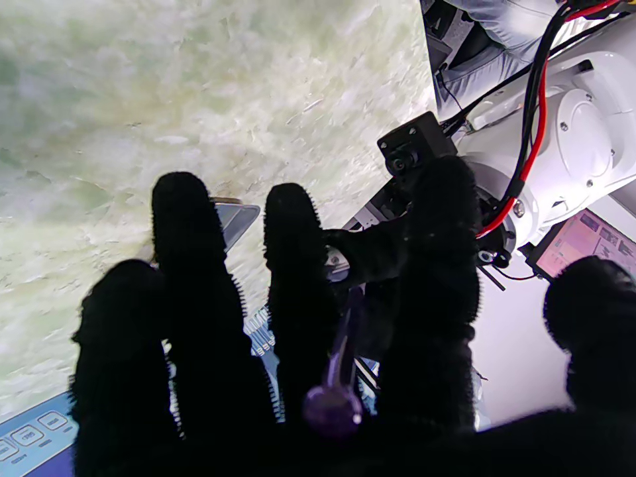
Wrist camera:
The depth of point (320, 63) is 360 millimetres.
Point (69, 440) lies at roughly 531 millimetres from the camera.
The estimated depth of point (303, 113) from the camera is 406 millimetres.
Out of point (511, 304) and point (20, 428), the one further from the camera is point (511, 304).
